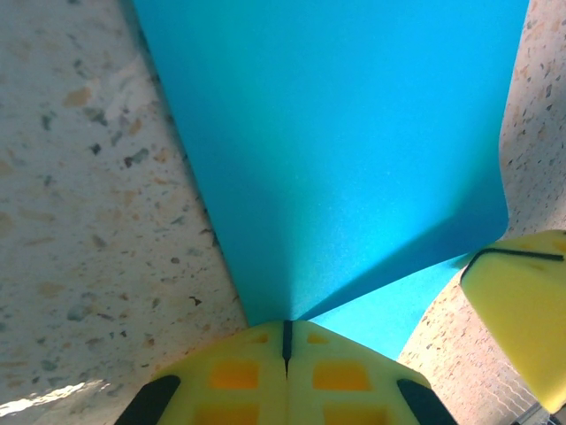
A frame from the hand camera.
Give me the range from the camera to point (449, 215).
~0.11 m
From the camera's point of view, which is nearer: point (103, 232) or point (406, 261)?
point (103, 232)
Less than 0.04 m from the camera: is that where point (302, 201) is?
no
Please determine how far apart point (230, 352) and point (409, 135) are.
~0.07 m
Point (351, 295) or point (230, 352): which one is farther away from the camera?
point (351, 295)
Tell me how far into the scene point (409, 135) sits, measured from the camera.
~0.09 m
